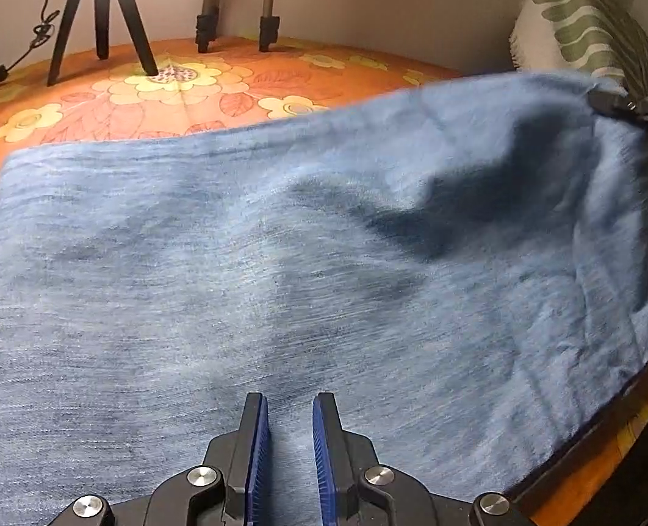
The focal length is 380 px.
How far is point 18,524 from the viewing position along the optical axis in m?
0.06

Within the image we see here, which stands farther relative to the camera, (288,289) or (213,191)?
(213,191)

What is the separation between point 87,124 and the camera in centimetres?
25.4

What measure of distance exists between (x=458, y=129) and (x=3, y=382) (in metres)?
0.27

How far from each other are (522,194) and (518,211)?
0.041ft

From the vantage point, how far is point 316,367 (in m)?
0.13

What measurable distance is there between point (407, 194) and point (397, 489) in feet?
0.52

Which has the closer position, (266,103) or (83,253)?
(83,253)

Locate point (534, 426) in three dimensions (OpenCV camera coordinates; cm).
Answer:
(8.9, 6.4, 12.8)

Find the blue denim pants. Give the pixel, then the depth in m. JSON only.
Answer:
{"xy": [237, 269], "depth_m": 0.153}

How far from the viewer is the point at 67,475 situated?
0.08 meters

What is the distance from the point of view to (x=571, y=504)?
12.9 cm

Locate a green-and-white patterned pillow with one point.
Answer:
(578, 7)

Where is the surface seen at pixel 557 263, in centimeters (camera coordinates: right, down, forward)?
(14.5, -0.4, 20.2)

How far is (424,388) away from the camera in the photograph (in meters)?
0.14

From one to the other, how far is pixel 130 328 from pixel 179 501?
7.9 centimetres

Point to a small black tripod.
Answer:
[102, 7]

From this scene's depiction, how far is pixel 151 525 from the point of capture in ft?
0.17

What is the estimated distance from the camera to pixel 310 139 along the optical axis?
22.5 cm

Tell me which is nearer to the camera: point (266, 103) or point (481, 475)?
point (481, 475)
